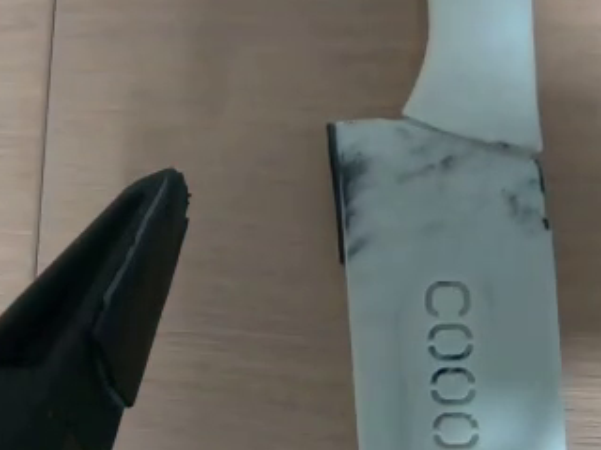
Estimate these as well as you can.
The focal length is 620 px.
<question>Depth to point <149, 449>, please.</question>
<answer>16.1 cm</answer>
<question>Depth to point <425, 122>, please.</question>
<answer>13.7 cm</answer>
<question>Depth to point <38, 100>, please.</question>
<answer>17.1 cm</answer>
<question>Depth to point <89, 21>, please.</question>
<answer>17.0 cm</answer>
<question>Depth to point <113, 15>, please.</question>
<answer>16.9 cm</answer>
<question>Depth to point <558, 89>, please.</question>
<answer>14.8 cm</answer>
